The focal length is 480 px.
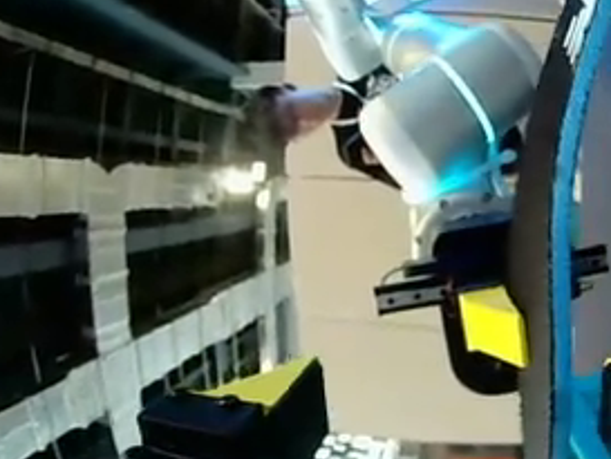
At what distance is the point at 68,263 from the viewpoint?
13.577 ft

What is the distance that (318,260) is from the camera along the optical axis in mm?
2501

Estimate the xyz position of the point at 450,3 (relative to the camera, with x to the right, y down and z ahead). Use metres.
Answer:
(0.654, -1.101, 2.032)

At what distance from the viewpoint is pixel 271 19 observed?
6.761m

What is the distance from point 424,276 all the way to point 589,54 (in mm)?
180

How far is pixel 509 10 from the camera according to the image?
6.420ft

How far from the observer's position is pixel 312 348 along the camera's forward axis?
2634 mm

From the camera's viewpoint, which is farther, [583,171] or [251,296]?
[251,296]

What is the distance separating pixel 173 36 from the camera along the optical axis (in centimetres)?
476.2

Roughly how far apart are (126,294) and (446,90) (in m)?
4.974

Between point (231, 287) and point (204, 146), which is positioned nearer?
point (204, 146)

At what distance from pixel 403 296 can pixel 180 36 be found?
17.306ft

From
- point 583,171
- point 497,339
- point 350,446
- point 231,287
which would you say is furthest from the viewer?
point 231,287

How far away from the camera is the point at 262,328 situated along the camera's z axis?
289.12 inches

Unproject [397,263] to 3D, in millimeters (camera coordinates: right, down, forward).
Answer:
(465, 173, 2388)

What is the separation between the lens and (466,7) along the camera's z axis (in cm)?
201.5

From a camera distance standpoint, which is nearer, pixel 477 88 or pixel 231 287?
pixel 477 88

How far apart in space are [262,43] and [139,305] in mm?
4043

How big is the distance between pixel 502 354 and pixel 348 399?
104.35 inches

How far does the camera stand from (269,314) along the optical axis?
24.011ft

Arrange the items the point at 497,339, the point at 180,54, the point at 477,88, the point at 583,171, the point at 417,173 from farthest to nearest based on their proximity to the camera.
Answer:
the point at 180,54 > the point at 583,171 > the point at 417,173 > the point at 477,88 > the point at 497,339

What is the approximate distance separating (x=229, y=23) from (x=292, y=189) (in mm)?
4342

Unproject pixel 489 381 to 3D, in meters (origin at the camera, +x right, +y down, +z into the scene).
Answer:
(0.110, 0.099, 0.273)
